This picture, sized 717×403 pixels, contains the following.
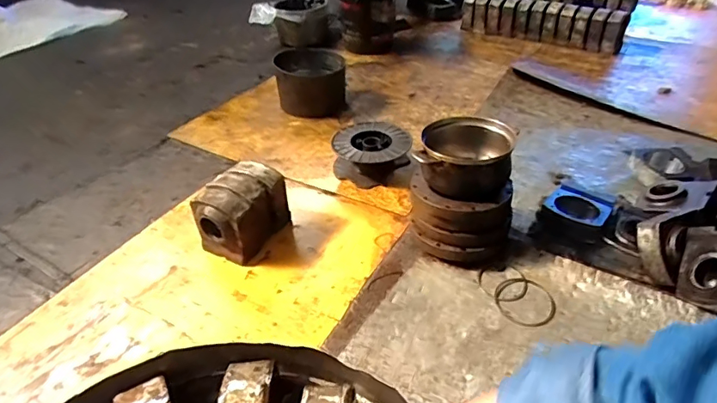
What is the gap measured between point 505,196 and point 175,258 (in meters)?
0.88

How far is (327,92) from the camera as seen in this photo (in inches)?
71.66

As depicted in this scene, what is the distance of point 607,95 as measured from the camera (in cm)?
189.0

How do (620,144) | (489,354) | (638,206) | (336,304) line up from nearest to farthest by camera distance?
1. (489,354)
2. (336,304)
3. (638,206)
4. (620,144)

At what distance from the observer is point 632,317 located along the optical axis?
1.10 m

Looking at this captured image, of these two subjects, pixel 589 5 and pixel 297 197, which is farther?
pixel 589 5

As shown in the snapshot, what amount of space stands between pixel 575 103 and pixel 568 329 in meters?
1.04

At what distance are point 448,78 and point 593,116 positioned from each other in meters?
0.59

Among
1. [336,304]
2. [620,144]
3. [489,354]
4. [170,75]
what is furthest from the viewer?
[170,75]

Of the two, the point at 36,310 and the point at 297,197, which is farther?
the point at 297,197

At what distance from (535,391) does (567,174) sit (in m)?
1.32

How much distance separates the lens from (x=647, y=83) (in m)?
2.01

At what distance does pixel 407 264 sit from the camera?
4.016 feet

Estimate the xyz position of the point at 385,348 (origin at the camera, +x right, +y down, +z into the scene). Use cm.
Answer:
(5.8, 31.4, 105.7)

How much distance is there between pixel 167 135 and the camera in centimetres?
181.3

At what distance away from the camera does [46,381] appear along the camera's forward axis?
1.07 metres

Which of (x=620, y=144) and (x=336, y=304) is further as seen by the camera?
(x=620, y=144)

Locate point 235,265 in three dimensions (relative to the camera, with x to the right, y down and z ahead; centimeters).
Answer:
(-32.4, 16.9, 130.7)

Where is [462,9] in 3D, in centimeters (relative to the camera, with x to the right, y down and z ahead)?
(53.1, -98.3, 251.3)

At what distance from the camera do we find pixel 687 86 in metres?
2.00

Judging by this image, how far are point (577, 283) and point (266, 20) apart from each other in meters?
2.00

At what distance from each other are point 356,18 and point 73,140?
131.5 centimetres

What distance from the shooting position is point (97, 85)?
2.32m
